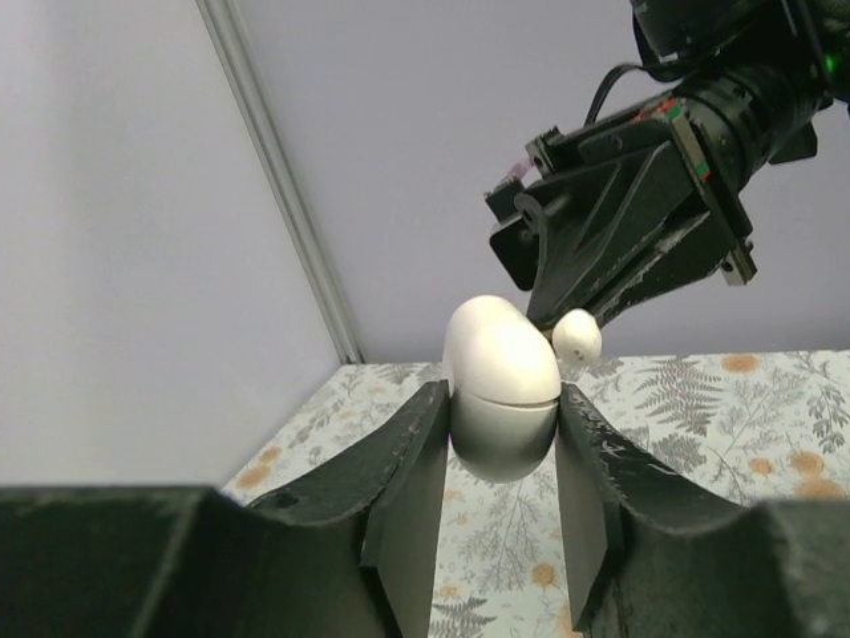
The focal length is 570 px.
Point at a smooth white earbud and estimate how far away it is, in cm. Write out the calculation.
Location: (500, 359)
Endpoints: (501, 298), (501, 481)
Apparent span = 481 - 298 = 183 px
Physical span ≈ 4.5 cm
Distance from the camera = focal length * physical span / apparent span = 570 * 4.5 / 183 = 14.0 cm
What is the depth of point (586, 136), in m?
0.25
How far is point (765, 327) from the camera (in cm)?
70.4
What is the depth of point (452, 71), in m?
0.67
